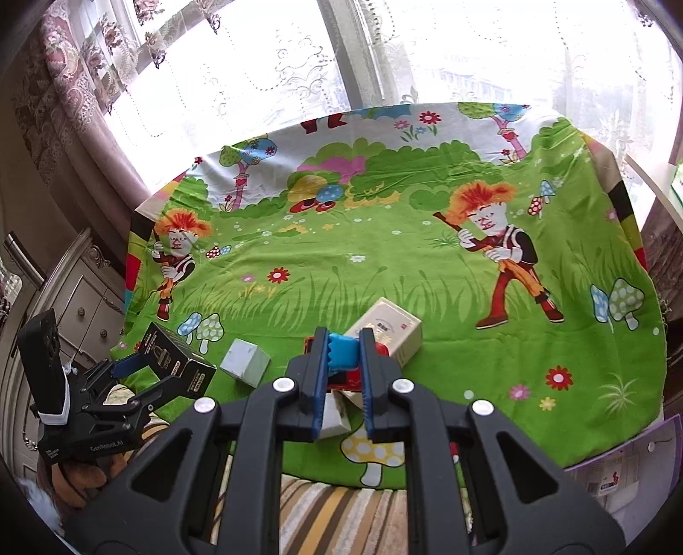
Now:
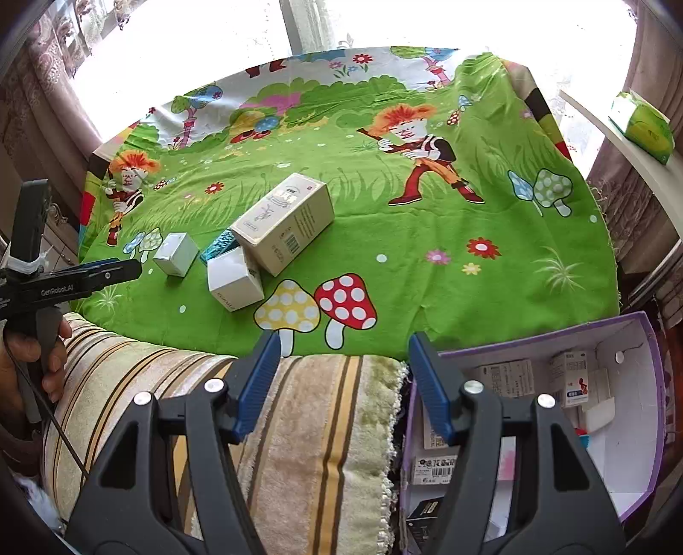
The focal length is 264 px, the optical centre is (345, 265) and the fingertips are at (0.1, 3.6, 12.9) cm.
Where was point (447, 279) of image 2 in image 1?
[525, 415]
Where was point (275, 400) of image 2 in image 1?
[378, 544]
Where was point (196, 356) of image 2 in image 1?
[293, 484]
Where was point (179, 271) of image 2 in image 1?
[251, 382]
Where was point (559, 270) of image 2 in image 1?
[619, 395]
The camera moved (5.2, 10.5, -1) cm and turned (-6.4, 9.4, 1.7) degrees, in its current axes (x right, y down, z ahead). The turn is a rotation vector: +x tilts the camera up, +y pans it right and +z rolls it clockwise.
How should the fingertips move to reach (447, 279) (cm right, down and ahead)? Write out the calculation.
In image 1: (525, 415)
Lens distortion: too large to triangulate
Estimated depth: about 22.6 cm
Right of the camera: about 9.2 cm
Down from the camera: about 1.3 cm
From the fingertips = (right, down, depth) - fingertips = (9.2, 1.3, 22.6) - (0.1, 3.6, 12.9) = (9.1, -2.3, 9.7) cm
Between the fingers? no
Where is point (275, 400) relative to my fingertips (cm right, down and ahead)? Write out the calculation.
In image 1: (378, 544)
Lens distortion: too large to triangulate
Estimated depth: about 13.8 cm
Right of the camera: about -4.2 cm
Down from the camera: about 8.0 cm
From the fingertips = (right, down, depth) - fingertips = (-4.2, 8.0, 13.8) - (0.1, 3.6, 12.9) = (-4.3, 4.4, 0.9) cm
Between the fingers? no
